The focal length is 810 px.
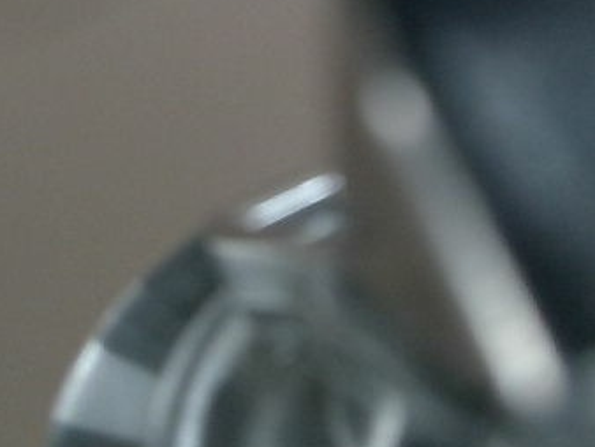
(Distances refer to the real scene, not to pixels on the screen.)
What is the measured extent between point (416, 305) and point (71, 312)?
0.115 meters

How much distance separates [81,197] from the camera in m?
0.285

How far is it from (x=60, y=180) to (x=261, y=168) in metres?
0.071

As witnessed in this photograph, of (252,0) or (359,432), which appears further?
(252,0)

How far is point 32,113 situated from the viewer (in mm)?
297

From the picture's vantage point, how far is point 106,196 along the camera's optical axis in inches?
11.23

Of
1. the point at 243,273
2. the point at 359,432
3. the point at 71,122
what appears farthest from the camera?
the point at 71,122

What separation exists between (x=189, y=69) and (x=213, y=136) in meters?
0.031

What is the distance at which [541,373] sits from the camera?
0.218 metres

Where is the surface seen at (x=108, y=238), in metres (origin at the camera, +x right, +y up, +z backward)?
(-0.065, -0.005, -0.279)

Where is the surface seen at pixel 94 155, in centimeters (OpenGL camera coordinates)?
(-7.4, 2.5, -29.2)

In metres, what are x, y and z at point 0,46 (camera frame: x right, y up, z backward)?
(-0.115, 0.068, -0.309)

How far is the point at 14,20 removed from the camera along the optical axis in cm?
31.5

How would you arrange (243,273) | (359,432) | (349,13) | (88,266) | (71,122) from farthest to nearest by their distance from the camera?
1. (349,13)
2. (71,122)
3. (88,266)
4. (243,273)
5. (359,432)

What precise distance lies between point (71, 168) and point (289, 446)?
13.6 cm

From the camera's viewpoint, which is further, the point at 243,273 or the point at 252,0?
the point at 252,0

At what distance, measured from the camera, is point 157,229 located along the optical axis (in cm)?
28.1

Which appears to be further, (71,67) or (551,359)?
(71,67)

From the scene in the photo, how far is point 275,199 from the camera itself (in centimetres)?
28.7

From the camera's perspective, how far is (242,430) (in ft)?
0.697

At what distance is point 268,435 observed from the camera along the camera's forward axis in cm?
21.1

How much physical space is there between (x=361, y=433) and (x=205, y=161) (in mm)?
124
